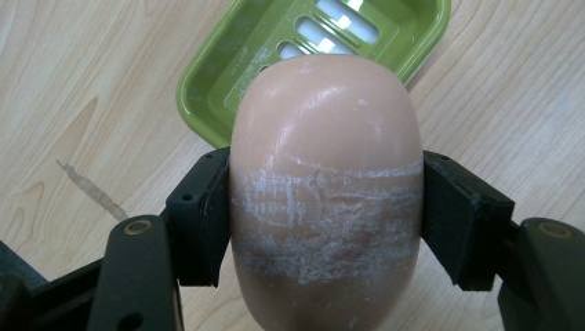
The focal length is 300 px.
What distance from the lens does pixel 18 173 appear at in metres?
0.208

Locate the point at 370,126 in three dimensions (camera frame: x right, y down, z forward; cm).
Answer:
(1.8, -0.9, 7.0)

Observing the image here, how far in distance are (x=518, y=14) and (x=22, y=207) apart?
1.108ft

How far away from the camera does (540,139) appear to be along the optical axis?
168 mm

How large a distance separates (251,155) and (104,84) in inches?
6.91

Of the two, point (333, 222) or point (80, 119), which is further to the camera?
point (80, 119)

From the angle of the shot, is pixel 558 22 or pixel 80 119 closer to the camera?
pixel 558 22

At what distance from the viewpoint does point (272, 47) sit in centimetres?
17.1

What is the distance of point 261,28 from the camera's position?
16.7cm

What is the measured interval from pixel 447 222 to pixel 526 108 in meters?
0.139

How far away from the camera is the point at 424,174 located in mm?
83

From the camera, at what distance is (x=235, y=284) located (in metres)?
0.195

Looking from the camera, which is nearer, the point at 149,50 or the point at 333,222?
the point at 333,222

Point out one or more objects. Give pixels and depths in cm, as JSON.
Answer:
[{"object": "dish", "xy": [290, 42], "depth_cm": 17.1}]

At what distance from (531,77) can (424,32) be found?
7.7cm

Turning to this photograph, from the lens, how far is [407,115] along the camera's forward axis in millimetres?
76

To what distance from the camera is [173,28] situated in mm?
188

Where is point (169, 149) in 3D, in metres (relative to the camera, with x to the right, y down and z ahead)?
(-0.080, -0.010, 0.193)
